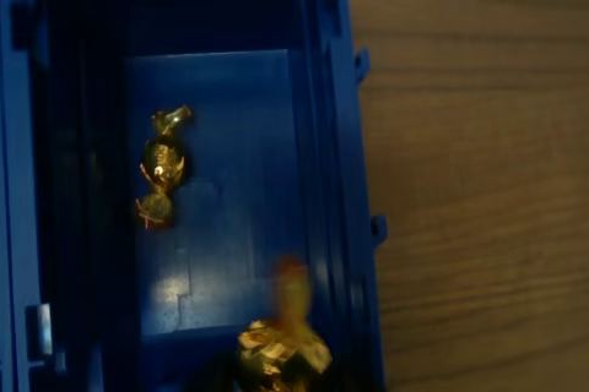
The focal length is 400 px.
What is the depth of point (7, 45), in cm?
11.1
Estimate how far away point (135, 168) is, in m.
0.190
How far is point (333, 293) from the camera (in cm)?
14.1
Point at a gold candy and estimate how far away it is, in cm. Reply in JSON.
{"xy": [162, 165], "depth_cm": 18.0}
